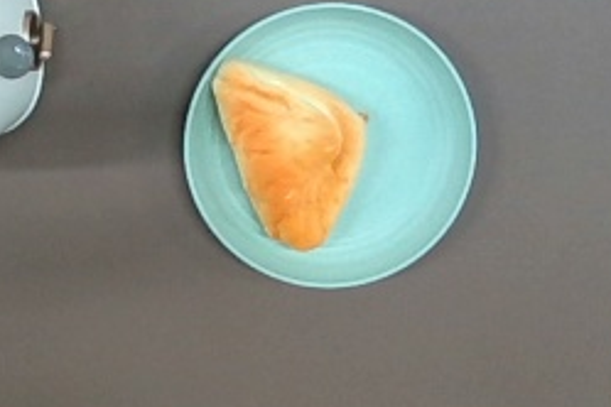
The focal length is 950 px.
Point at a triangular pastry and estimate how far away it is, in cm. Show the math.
Pixel: (295, 138)
Endpoints: (223, 127), (352, 188)
Span in the image = √((352 - 223)² + (188 - 127)²) = 143 px
Actual span ≈ 9.8 cm
Depth = focal length · actual span / span in the image = 950 · 9.8 / 143 = 65.1 cm
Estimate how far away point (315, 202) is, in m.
0.640
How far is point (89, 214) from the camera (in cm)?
67.7
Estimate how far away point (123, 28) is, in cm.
65.2
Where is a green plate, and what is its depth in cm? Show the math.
Pixel: (361, 52)
Endpoints: (185, 144), (474, 144)
Span in the image = 474 - 185 = 289 px
Actual span ≈ 19.8 cm
Depth = focal length · actual span / span in the image = 950 · 19.8 / 289 = 65.1 cm
